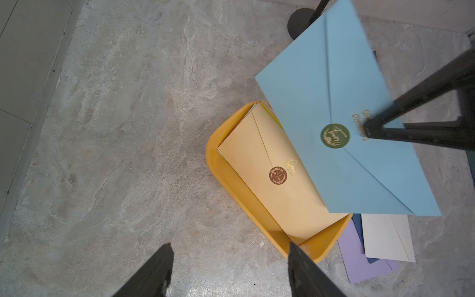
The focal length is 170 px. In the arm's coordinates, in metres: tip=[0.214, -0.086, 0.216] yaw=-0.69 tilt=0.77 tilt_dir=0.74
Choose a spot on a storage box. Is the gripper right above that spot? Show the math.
Storage box: pixel (317, 245)
Where the gripper would land: (214, 221)
Error right in the picture ≈ 0.160 m
Error up in the picture ≈ -0.032 m
Picture right, in the arm's axes = (cos(yaw), sin(yaw)) = (cos(-0.69), sin(-0.69)) = (0.771, -0.637)
Picture up, in the arm's axes = (-sin(yaw), cos(yaw)) = (0.637, 0.771)
Move = error right × picture right + error up × picture up = 0.160 × (0.771, -0.637) + (-0.032) × (0.637, 0.771) = (0.103, -0.127) m
New position = tip + move = (0.214, -0.086) + (0.103, -0.127) = (0.317, -0.213) m
Distance to move = √(0.103² + (-0.127)²) = 0.164 m
Lined up (within 0.02 m)? 0.164 ≥ 0.02, so no
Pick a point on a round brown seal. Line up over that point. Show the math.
Round brown seal: pixel (277, 174)
Where the gripper would land: (214, 221)
Error right in the picture ≈ 0.105 m
Error up in the picture ≈ 0.072 m
Picture right, in the arm's axes = (cos(yaw), sin(yaw)) = (cos(-0.69), sin(-0.69)) = (0.771, -0.637)
Picture up, in the arm's axes = (-sin(yaw), cos(yaw)) = (0.637, 0.771)
Move = error right × picture right + error up × picture up = 0.105 × (0.771, -0.637) + 0.072 × (0.637, 0.771) = (0.127, -0.011) m
New position = tip + move = (0.214, -0.086) + (0.127, -0.011) = (0.341, -0.097) m
Distance to move = √(0.127² + (-0.011)²) = 0.127 m
Already lined up (within 0.02 m)? 0.127 ≥ 0.02, so no
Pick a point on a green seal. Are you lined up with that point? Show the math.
Green seal: pixel (335, 133)
Where the gripper would land: (214, 221)
Error right in the picture ≈ 0.132 m
Error up in the picture ≈ 0.100 m
Picture right, in the arm's axes = (cos(yaw), sin(yaw)) = (cos(-0.69), sin(-0.69)) = (0.771, -0.637)
Picture up, in the arm's axes = (-sin(yaw), cos(yaw)) = (0.637, 0.771)
Move = error right × picture right + error up × picture up = 0.132 × (0.771, -0.637) + 0.100 × (0.637, 0.771) = (0.165, -0.007) m
New position = tip + move = (0.214, -0.086) + (0.165, -0.007) = (0.379, -0.093) m
Distance to move = √(0.165² + (-0.007)²) = 0.165 m
Lined up (within 0.02 m)? 0.165 ≥ 0.02, so no
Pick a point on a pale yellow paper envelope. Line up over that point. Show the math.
Pale yellow paper envelope: pixel (256, 149)
Where the gripper would land: (214, 221)
Error right in the picture ≈ 0.068 m
Error up in the picture ≈ 0.114 m
Picture right, in the arm's axes = (cos(yaw), sin(yaw)) = (cos(-0.69), sin(-0.69)) = (0.771, -0.637)
Picture up, in the arm's axes = (-sin(yaw), cos(yaw)) = (0.637, 0.771)
Move = error right × picture right + error up × picture up = 0.068 × (0.771, -0.637) + 0.114 × (0.637, 0.771) = (0.125, 0.045) m
New position = tip + move = (0.214, -0.086) + (0.125, 0.045) = (0.339, -0.041) m
Distance to move = √(0.125² + 0.045²) = 0.133 m
Already lined up (within 0.02 m)? 0.133 ≥ 0.02, so no
